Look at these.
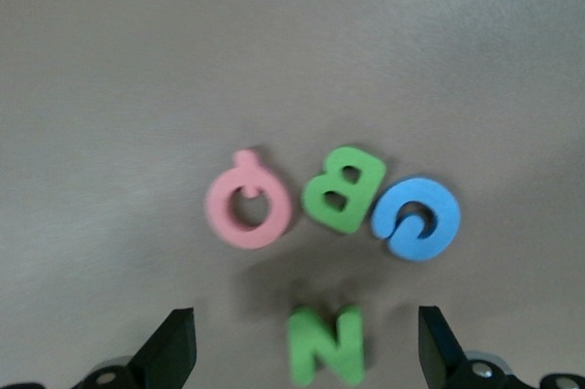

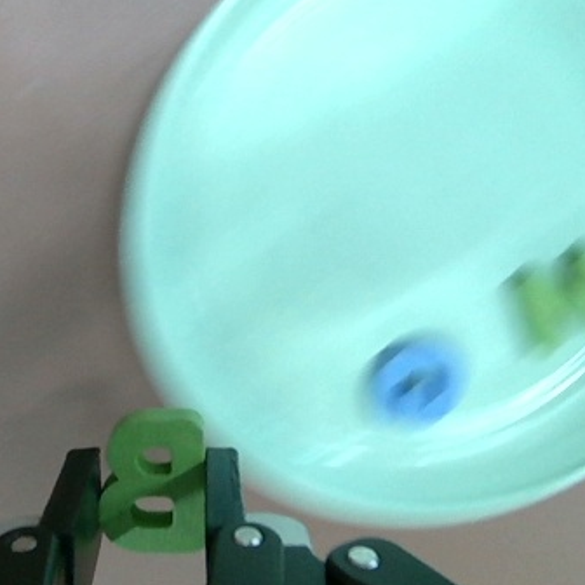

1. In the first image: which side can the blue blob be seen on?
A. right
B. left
A
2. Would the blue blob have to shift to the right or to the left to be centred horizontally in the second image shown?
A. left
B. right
A
